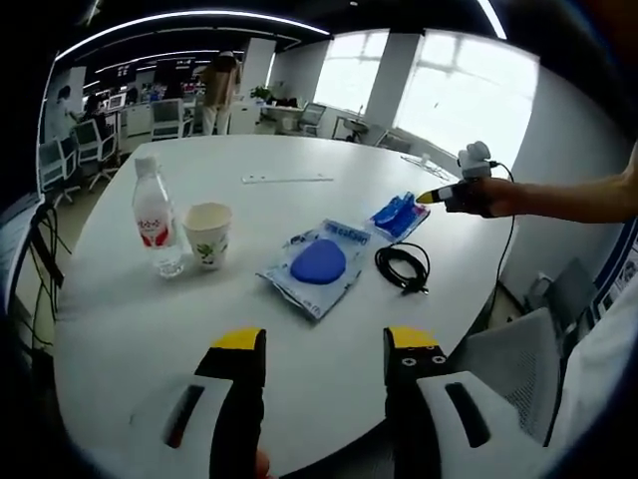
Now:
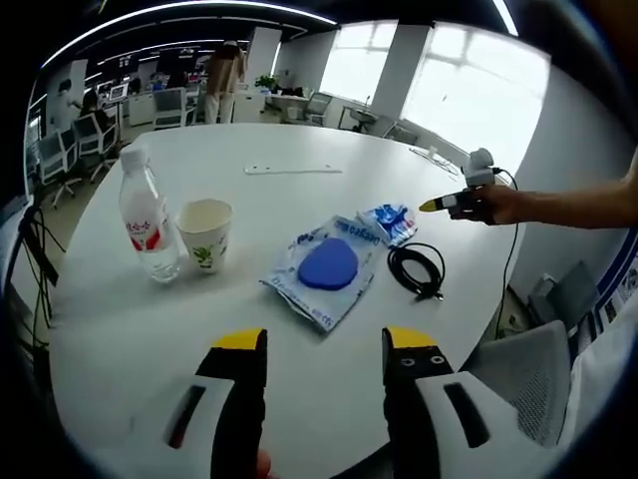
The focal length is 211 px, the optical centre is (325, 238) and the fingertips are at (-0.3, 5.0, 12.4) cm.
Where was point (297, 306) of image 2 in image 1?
[290, 297]
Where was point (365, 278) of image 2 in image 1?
[352, 274]
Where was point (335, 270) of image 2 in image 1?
[324, 267]
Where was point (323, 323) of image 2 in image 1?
[313, 312]
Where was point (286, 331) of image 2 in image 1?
[280, 319]
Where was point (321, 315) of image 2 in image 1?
[311, 305]
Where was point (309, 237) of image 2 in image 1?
[301, 238]
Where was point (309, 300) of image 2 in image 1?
[301, 292]
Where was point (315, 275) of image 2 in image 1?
[306, 271]
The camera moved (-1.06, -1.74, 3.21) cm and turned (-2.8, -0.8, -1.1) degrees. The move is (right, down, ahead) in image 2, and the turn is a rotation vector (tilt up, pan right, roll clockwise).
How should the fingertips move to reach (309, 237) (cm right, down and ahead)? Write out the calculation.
Same point in image 1: (301, 238)
Lens distortion: too large to triangulate
Estimated depth ≈ 34.2 cm
Right of the camera = (x − centre x) × depth / focal length = (309 − 325) × 34.2 / 211 = -2.6 cm
Down from the camera = (y − centre y) × depth / focal length = (237 − 238) × 34.2 / 211 = -0.2 cm
Offset = (right, down, depth) − fingertips = (-2.6, -0.2, 34.2) − (-0.3, 5.0, 12.4) = (-2.3, -5.2, 21.8) cm
Is that point where the fingertips would close? no
